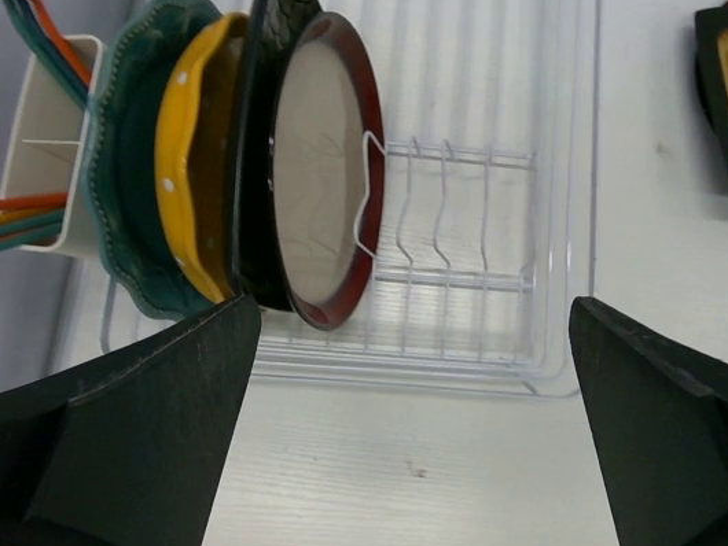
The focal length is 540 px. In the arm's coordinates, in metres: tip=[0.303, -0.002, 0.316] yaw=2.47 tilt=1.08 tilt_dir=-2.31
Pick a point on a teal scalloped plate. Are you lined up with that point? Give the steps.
Teal scalloped plate: pixel (125, 154)
Going straight down, the gripper lands at: (386, 336)
Offset right in the image ≈ -0.140 m
Offset up in the image ≈ 0.086 m
Image right, in the arm's axes = (cos(yaw), sin(yaw)) = (cos(2.47), sin(2.47)) = (-0.783, 0.622)
Image up, in the arm's axes = (-sin(yaw), cos(yaw)) = (-0.622, -0.783)
Move = offset right * image right + offset up * image up = -0.140 * (-0.783, 0.622) + 0.086 * (-0.622, -0.783) = (0.056, -0.154) m
Target = tip + move = (0.303, -0.002) + (0.056, -0.154) = (0.359, -0.156) m
Distance to move = sqrt(0.056^2 + (-0.154)^2) = 0.164 m
Lined up (within 0.02 m)? 0.164 >= 0.02, so no
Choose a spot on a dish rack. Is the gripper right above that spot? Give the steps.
Dish rack: pixel (467, 44)
Going straight down, the gripper lands at: (386, 336)
Offset right in the image ≈ 0.070 m
Offset up in the image ≈ 0.266 m
Image right, in the arm's axes = (cos(yaw), sin(yaw)) = (cos(2.47), sin(2.47)) = (-0.783, 0.622)
Image up, in the arm's axes = (-sin(yaw), cos(yaw)) = (-0.622, -0.783)
Move = offset right * image right + offset up * image up = 0.070 * (-0.783, 0.622) + 0.266 * (-0.622, -0.783) = (-0.220, -0.165) m
Target = tip + move = (0.303, -0.002) + (-0.220, -0.165) = (0.083, -0.167) m
Distance to move = sqrt((-0.220)^2 + (-0.165)^2) = 0.275 m
Lined up (within 0.02 m)? 0.275 >= 0.02, so no
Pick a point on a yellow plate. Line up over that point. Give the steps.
Yellow plate: pixel (184, 168)
Going straight down, the gripper lands at: (386, 336)
Offset right in the image ≈ -0.103 m
Offset up in the image ≈ 0.074 m
Image right, in the arm's axes = (cos(yaw), sin(yaw)) = (cos(2.47), sin(2.47)) = (-0.783, 0.622)
Image up, in the arm's axes = (-sin(yaw), cos(yaw)) = (-0.622, -0.783)
Move = offset right * image right + offset up * image up = -0.103 * (-0.783, 0.622) + 0.074 * (-0.622, -0.783) = (0.035, -0.122) m
Target = tip + move = (0.303, -0.002) + (0.035, -0.122) = (0.338, -0.124) m
Distance to move = sqrt(0.035^2 + (-0.122)^2) = 0.127 m
Lined up before the move (within 0.02 m)? 0.127 >= 0.02, so no
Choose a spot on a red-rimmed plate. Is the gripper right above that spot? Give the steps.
Red-rimmed plate: pixel (323, 168)
Going straight down, the gripper lands at: (386, 336)
Offset right in the image ≈ -0.048 m
Offset up in the image ≈ 0.112 m
Image right, in the arm's axes = (cos(yaw), sin(yaw)) = (cos(2.47), sin(2.47)) = (-0.783, 0.622)
Image up, in the arm's axes = (-sin(yaw), cos(yaw)) = (-0.622, -0.783)
Move = offset right * image right + offset up * image up = -0.048 * (-0.783, 0.622) + 0.112 * (-0.622, -0.783) = (-0.032, -0.118) m
Target = tip + move = (0.303, -0.002) + (-0.032, -0.118) = (0.271, -0.120) m
Distance to move = sqrt((-0.032)^2 + (-0.118)^2) = 0.122 m
Lined up (within 0.02 m)? 0.122 >= 0.02, so no
